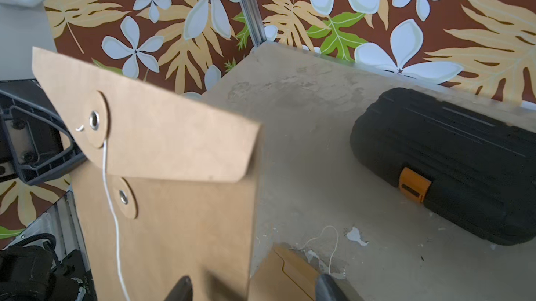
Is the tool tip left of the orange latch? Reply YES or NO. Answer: YES
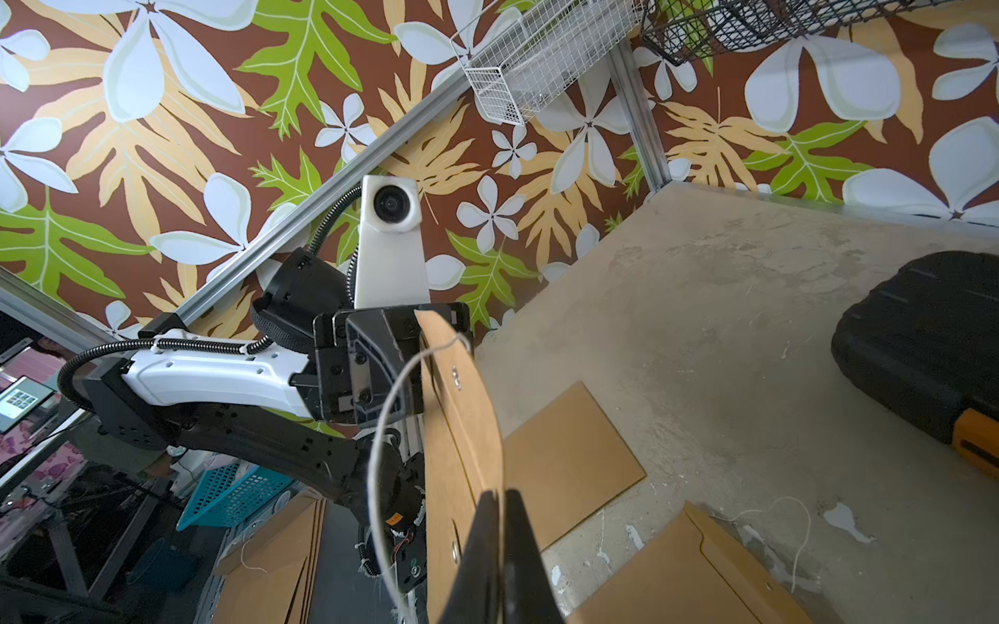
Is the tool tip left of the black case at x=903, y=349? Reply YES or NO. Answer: YES
